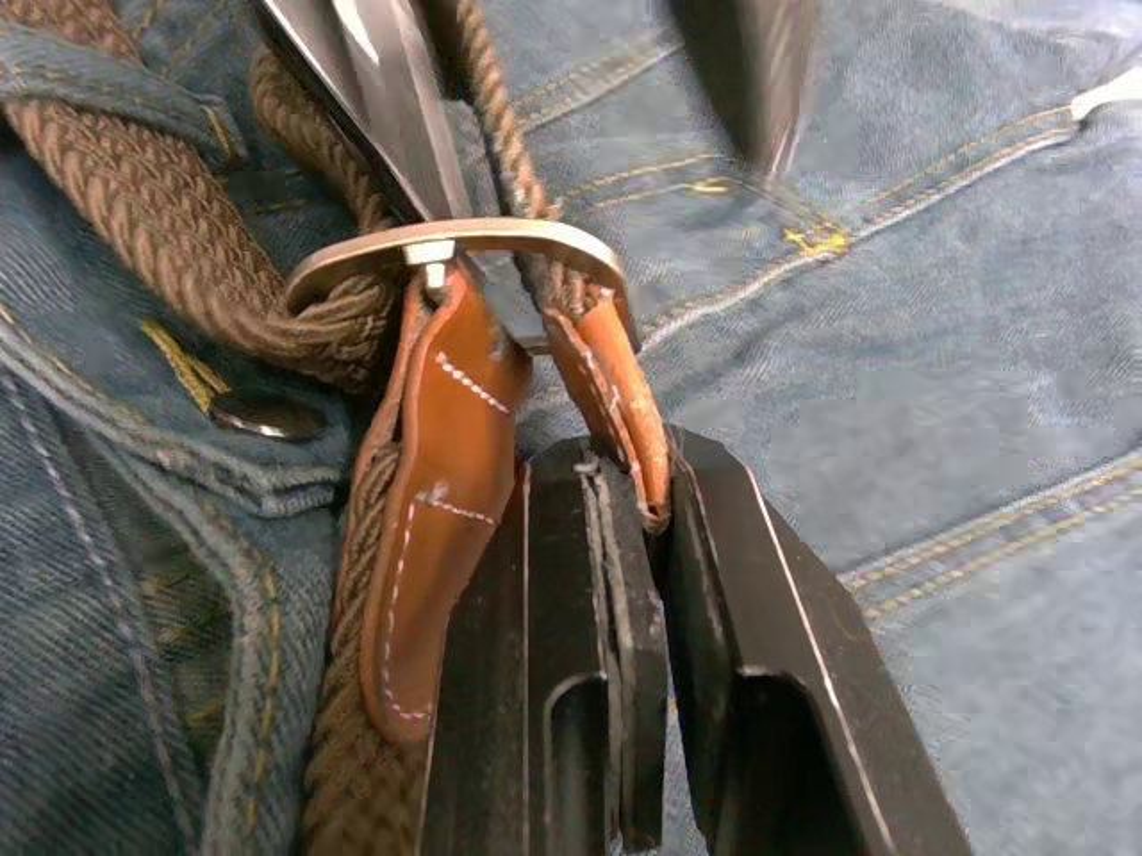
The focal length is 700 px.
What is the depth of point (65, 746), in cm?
8.5
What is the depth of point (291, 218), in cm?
13.8
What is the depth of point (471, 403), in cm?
9.4
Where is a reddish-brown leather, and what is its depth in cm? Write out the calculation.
Pixel: (466, 382)
Endpoints: (407, 740), (475, 289)
Size in the image = √((475 − 407)² + (740 − 289)²) = 456 px
Actual size ≈ 5.7 cm
Distance from the camera = focal length × actual size / size in the image = 700 × 5.7 / 456 = 8.8 cm
